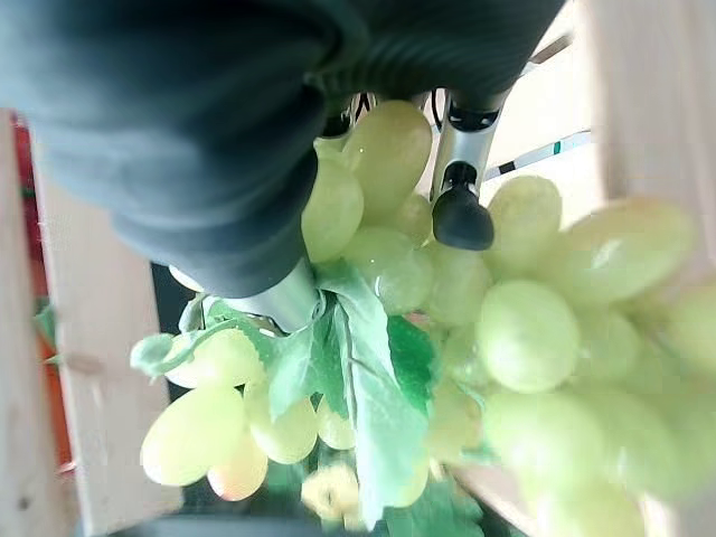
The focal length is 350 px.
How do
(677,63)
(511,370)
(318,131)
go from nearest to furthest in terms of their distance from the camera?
(318,131) < (511,370) < (677,63)

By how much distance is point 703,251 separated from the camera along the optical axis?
0.401 feet

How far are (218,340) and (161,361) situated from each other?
1.8cm

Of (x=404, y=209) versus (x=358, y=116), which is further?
(x=358, y=116)

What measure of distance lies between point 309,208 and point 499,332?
0.060 metres

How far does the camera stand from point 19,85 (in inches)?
1.66

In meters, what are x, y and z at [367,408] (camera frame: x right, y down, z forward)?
(0.008, 0.035, 0.101)

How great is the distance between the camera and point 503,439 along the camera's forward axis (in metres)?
0.103

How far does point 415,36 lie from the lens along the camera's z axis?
0.069 m

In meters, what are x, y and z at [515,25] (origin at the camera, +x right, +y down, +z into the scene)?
(0.034, -0.051, 0.069)

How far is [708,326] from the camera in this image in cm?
9.1

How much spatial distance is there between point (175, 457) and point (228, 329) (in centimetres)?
4.3

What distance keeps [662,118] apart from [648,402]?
103 mm

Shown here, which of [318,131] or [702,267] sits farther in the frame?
[702,267]

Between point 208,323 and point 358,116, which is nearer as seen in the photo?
point 208,323

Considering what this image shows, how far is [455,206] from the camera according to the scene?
3.97 inches

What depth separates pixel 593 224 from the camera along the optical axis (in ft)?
0.332

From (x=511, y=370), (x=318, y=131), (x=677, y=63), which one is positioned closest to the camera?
(x=318, y=131)

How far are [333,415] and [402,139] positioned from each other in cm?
9.1

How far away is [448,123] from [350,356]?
0.250 ft

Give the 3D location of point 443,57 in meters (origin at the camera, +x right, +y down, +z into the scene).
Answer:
(0.022, -0.049, 0.076)

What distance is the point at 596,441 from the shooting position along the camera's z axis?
0.304ft

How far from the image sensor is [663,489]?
90mm
